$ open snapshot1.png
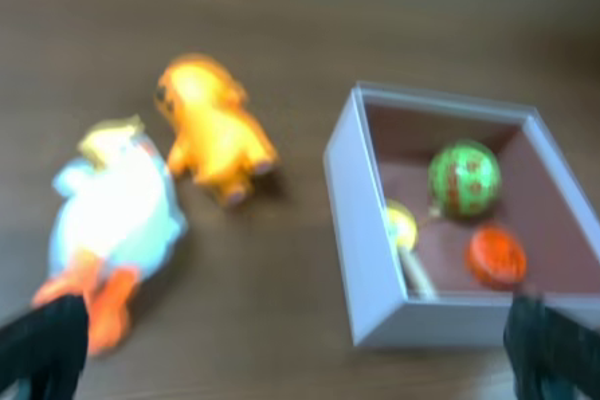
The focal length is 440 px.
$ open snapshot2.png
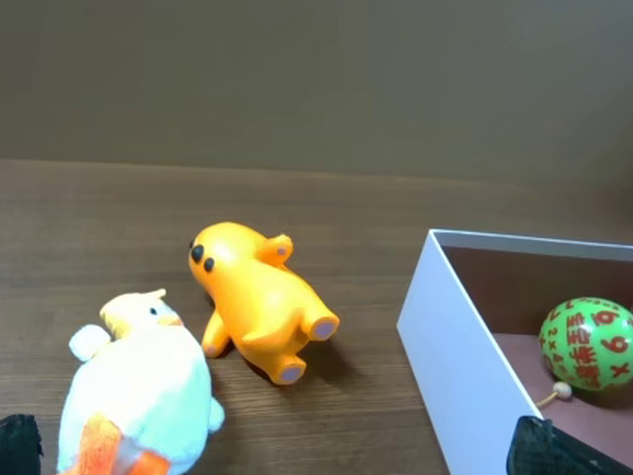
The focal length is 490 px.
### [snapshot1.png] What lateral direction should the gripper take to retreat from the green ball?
Left

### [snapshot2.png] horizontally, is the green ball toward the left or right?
Right

